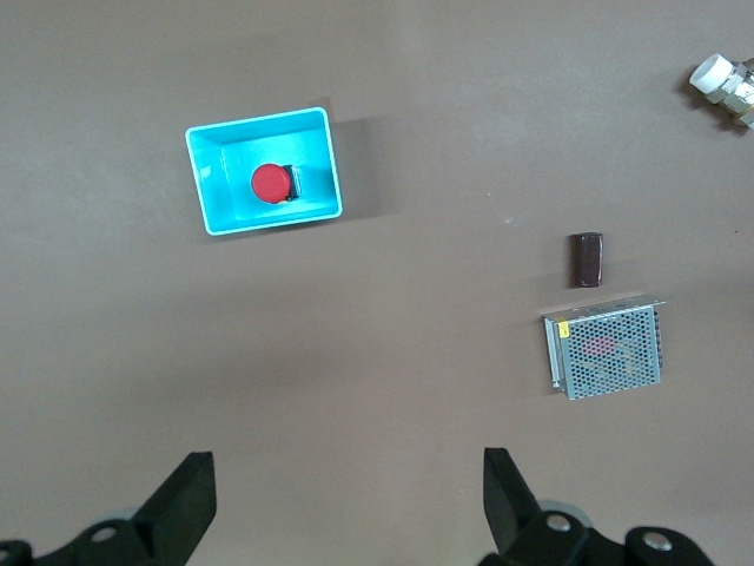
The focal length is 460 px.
[request] How far does the red button at x=271, y=183 lie from the point of view of this shot?
[reply] Approximately 45.0 cm.
[request] What's the actual width across the red button at x=271, y=183?
[reply] Approximately 3.9 cm.
